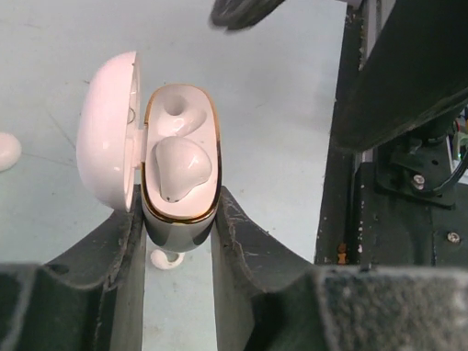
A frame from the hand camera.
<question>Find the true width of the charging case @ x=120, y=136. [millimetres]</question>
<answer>Best guess: 42 mm.</answer>
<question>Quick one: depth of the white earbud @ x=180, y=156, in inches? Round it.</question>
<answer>About 4 in.</answer>
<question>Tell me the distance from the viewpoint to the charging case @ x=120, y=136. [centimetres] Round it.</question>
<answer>Roughly 10 cm.</answer>
